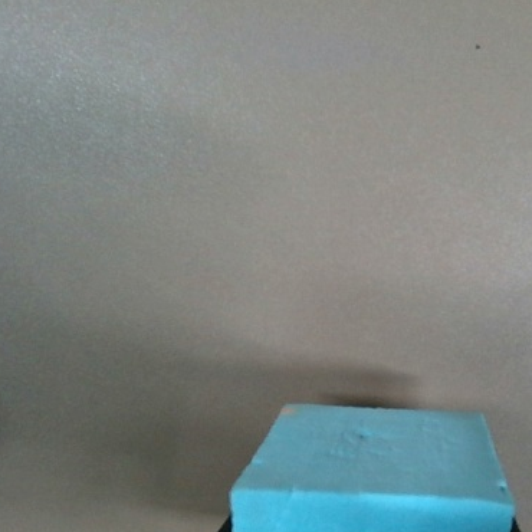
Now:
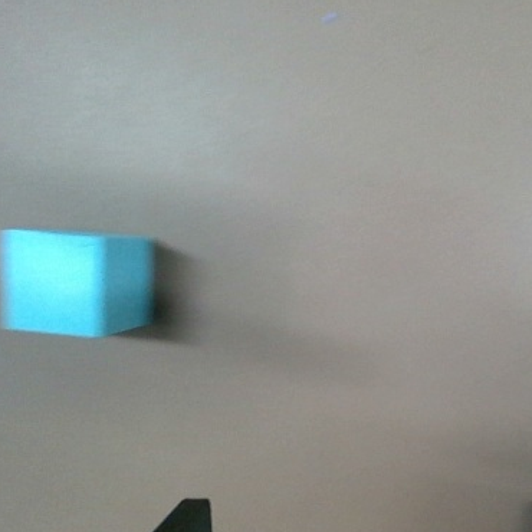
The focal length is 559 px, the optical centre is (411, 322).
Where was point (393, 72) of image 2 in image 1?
[409, 78]
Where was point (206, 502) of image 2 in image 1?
on the gripper
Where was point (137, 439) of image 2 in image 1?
out of view
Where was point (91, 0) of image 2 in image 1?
out of view
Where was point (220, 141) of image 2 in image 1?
[41, 165]
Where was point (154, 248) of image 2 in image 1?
out of view
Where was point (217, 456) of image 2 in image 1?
out of view
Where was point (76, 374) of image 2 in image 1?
out of view
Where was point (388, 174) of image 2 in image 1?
[381, 267]
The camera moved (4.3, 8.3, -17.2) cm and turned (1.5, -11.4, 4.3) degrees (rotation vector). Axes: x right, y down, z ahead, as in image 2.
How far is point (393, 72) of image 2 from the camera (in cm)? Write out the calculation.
Match in image 1: (409, 78)
Lens distortion: small
With the camera's turn undone = (409, 78) rotated by (-1.5, 11.4, -4.3) degrees = (503, 88)
Disparity in x = 503 - 393 = 110 px
Pixels from centre = 503 - 411 = 92 px
Depth = (focal length * move right - pixels from centre * move ahead) / disparity = (559 * 4.3 - 92 * (-17.2)) / 110 = (2403.7 - (-1582.4)) / 110 = 3986.1 / 110 = 36.2 cm
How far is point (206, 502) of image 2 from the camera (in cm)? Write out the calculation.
Match in image 1: it moves with the camera, so can't triangulate
Depth ~ 15.1 cm
